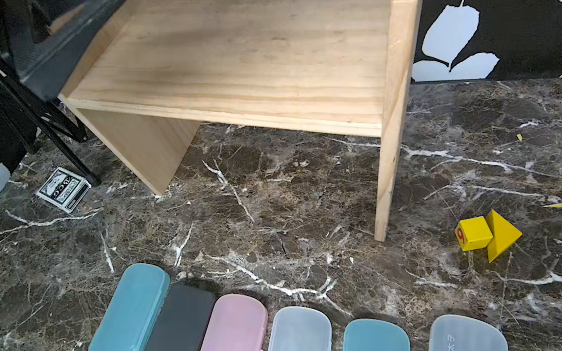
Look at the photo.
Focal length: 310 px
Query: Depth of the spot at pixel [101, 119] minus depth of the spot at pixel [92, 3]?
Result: 251 mm more distance.
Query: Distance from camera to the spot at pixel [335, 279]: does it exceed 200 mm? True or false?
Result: true
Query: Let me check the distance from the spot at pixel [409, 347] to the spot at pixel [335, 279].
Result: 115 mm
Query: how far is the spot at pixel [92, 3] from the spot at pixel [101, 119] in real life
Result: About 288 mm.
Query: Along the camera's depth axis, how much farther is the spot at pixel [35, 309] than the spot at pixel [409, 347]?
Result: Depth difference is 151 mm.
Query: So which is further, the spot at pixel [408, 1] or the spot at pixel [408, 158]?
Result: The spot at pixel [408, 158] is deeper.
